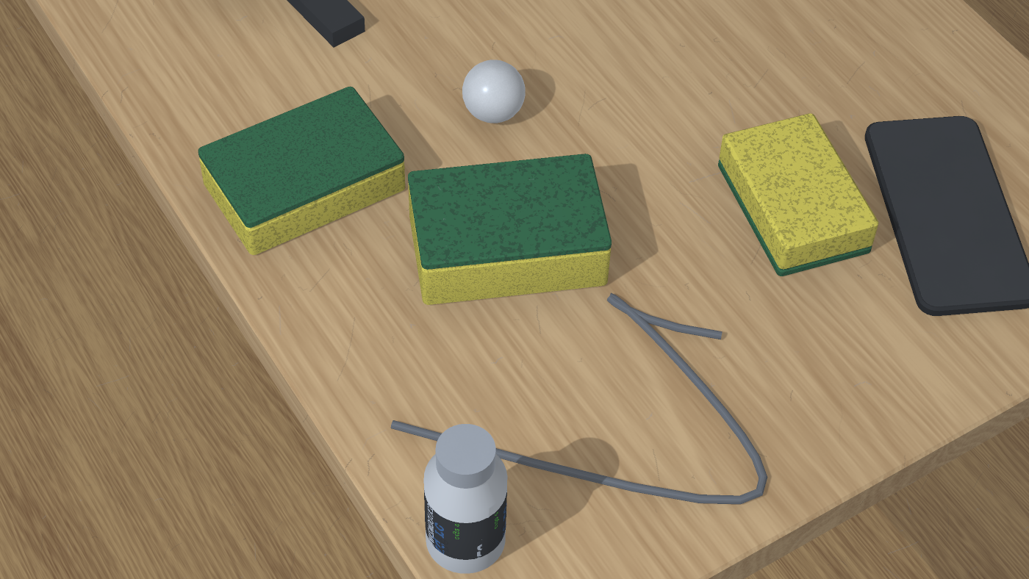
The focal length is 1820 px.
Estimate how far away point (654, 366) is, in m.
1.05
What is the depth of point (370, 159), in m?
1.10
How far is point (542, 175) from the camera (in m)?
1.08
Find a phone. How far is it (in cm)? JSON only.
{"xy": [949, 216], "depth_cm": 111.2}
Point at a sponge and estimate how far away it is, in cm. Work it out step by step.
Pixel: (302, 170)
Opposite edges: (218, 205), (387, 131)
Apparent size = √((387 − 218)² + (205 − 131)²) = 184 px
True size ≈ 11.1 cm
Depth = focal length × true size / apparent size = 1820 × 11.1 / 184 = 109.8 cm
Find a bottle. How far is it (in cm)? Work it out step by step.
Pixel: (465, 500)
Opposite edges: (424, 498), (506, 498)
Apparent size = 506 − 424 = 82 px
True size ≈ 4.2 cm
Depth = focal length × true size / apparent size = 1820 × 4.2 / 82 = 93.2 cm
